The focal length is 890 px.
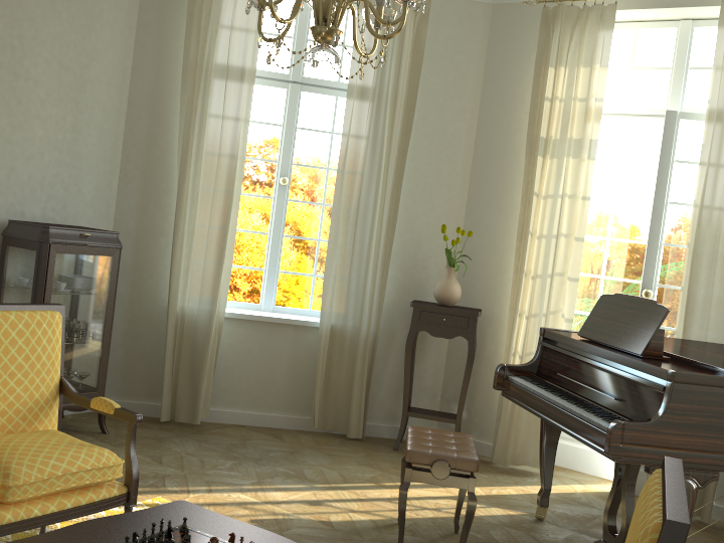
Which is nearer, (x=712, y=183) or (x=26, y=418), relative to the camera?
(x=26, y=418)

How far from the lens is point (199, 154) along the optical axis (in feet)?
21.3

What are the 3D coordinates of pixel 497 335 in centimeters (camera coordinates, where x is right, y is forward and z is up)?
(104, 691, -49)

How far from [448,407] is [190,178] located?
8.85ft

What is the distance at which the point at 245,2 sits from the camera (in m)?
6.48

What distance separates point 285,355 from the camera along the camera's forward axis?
271 inches

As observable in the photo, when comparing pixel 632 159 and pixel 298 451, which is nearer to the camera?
pixel 298 451

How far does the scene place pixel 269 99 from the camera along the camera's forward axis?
23.1 feet

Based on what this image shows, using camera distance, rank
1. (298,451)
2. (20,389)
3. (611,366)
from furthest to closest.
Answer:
1. (298,451)
2. (611,366)
3. (20,389)

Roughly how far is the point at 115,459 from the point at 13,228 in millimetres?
2560

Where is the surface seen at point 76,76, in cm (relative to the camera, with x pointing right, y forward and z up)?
(-199, 613, 136)

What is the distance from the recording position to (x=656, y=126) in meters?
6.62

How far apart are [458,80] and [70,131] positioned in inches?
117

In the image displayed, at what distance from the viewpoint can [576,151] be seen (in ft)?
21.1

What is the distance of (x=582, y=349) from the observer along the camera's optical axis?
4890 mm

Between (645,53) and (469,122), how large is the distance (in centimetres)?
137

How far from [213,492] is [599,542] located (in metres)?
2.16

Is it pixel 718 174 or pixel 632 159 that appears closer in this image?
pixel 718 174

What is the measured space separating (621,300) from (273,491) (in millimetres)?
2281

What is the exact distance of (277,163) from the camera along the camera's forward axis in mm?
7091

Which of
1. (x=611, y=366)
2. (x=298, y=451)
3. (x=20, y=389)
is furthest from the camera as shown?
(x=298, y=451)

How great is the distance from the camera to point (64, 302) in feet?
18.5

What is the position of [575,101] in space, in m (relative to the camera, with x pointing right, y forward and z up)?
(1.53, 6.46, 1.22)
